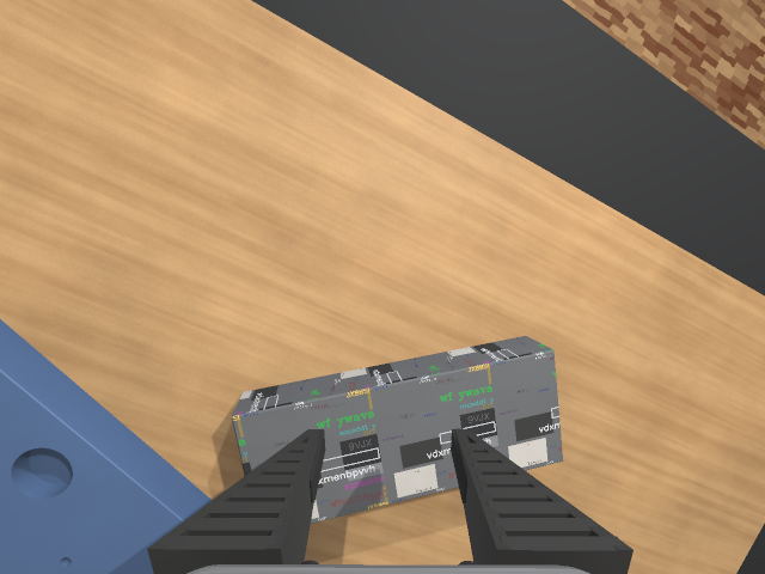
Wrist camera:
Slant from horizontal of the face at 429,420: 0 deg
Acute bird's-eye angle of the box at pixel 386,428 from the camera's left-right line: 9 deg
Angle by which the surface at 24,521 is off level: 0 deg
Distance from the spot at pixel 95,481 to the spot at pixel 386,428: 5 inches
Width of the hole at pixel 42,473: 1 inch
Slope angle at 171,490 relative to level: 90 deg
